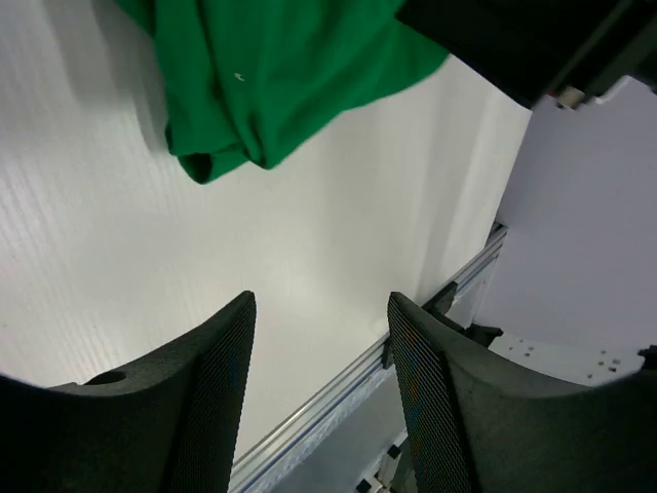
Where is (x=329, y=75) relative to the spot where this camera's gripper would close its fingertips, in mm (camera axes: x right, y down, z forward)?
(3, -97, 34)

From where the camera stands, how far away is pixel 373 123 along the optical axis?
0.335 metres

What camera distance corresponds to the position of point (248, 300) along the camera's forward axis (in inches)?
5.27

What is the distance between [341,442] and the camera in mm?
668

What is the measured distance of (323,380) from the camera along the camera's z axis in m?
0.505

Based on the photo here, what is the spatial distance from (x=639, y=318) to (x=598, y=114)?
385mm

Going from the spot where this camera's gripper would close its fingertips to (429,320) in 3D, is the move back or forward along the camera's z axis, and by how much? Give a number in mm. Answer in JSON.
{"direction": "back", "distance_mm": 38}

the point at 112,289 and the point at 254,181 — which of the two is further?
the point at 254,181

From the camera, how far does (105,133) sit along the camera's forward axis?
0.613ft

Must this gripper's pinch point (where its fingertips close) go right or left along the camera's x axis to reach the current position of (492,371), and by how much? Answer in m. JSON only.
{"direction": "right", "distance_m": 0.034}

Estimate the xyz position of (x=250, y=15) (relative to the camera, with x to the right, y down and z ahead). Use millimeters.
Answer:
(-30, -89, 153)

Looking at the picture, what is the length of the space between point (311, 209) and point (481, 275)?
0.623m

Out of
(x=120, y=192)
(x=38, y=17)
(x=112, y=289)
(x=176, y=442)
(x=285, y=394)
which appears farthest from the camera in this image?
(x=285, y=394)

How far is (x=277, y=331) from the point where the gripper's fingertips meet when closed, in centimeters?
23.7

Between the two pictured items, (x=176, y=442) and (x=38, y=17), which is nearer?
(x=176, y=442)

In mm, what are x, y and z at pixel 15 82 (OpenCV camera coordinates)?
(-122, -65, 155)

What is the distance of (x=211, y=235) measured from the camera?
0.264 meters

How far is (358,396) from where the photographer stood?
2.036 ft

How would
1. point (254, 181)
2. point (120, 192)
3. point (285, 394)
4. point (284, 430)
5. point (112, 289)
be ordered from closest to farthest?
1. point (120, 192)
2. point (112, 289)
3. point (254, 181)
4. point (285, 394)
5. point (284, 430)

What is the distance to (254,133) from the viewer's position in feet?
0.606

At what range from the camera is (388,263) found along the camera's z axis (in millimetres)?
486

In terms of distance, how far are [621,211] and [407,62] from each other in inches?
25.70

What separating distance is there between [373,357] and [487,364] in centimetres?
53.4

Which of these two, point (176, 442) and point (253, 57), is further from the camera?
point (253, 57)

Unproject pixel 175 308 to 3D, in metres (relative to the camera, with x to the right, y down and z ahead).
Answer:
(-0.103, 0.040, 0.269)

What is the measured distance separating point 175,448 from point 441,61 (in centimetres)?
21.6

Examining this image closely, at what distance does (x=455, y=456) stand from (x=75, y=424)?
2.51 inches
